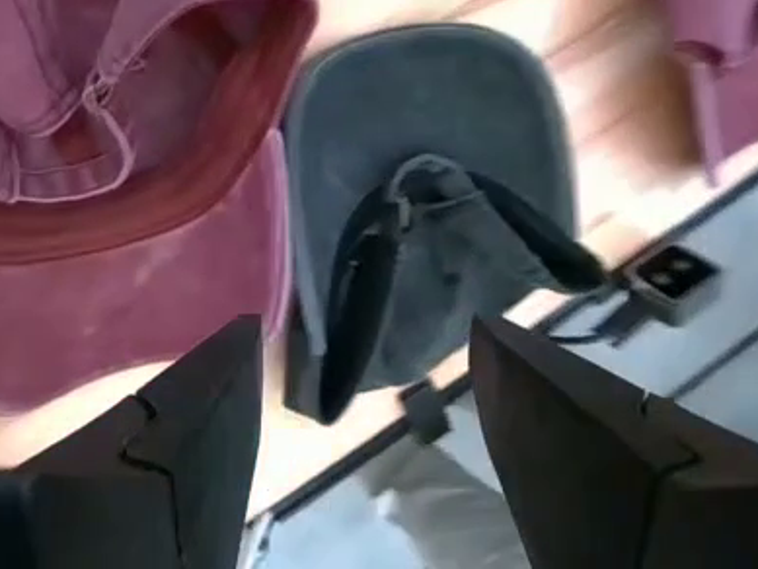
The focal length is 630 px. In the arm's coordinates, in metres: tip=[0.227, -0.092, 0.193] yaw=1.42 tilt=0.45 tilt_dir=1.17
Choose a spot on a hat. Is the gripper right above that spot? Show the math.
Hat: pixel (427, 149)
Where the gripper would land: (146, 95)
Gap right in the picture ≈ 0.141 m
Gap up in the picture ≈ -0.044 m
Picture right, in the arm's axes = (cos(yaw), sin(yaw)) = (cos(1.42), sin(1.42)) = (0.150, 0.989)
Picture up, in the arm's axes = (-sin(yaw), cos(yaw)) = (-0.989, 0.150)
Move = gap right * picture right + gap up * picture up = 0.141 * (0.150, 0.989) + (-0.044) * (-0.989, 0.150) = (0.065, 0.133) m
Target = tip + move = (0.227, -0.092) + (0.065, 0.133) = (0.292, 0.041) m
Length of the move = sqrt(0.065^2 + 0.133^2) = 0.148 m
Lined up (within 0.02 m)? 0.148 >= 0.02, so no
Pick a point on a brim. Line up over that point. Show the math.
Brim: pixel (16, 332)
Where the gripper would land: (146, 95)
Gap right in the picture ≈ -0.067 m
Gap up in the picture ≈ -0.091 m
Picture right, in the arm's axes = (cos(yaw), sin(yaw)) = (cos(1.42), sin(1.42)) = (0.150, 0.989)
Picture up, in the arm's axes = (-sin(yaw), cos(yaw)) = (-0.989, 0.150)
Move = gap right * picture right + gap up * picture up = -0.067 * (0.150, 0.989) + (-0.091) * (-0.989, 0.150) = (0.080, -0.080) m
Target = tip + move = (0.227, -0.092) + (0.080, -0.080) = (0.307, -0.172) m
Length of the move = sqrt(0.080^2 + (-0.080)^2) = 0.113 m
Already lined up (within 0.02 m)? 0.113 >= 0.02, so no
